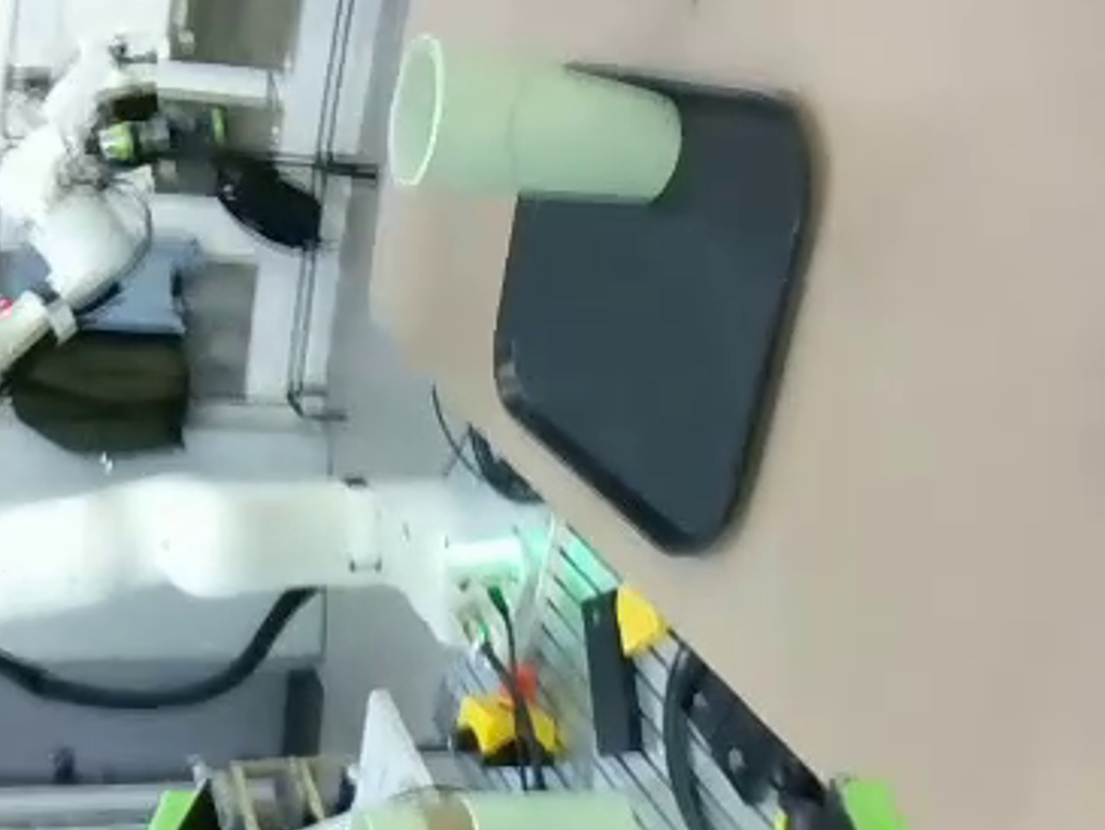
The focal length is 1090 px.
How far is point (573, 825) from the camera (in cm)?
93.5
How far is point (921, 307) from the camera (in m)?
0.451
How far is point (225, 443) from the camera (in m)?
4.526
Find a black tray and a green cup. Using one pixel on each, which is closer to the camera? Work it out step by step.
Black tray: pixel (649, 310), depth ≈ 66.0 cm
Green cup: pixel (479, 119), depth ≈ 56.1 cm
Comparison: 56.1 < 66.0
Closer: green cup
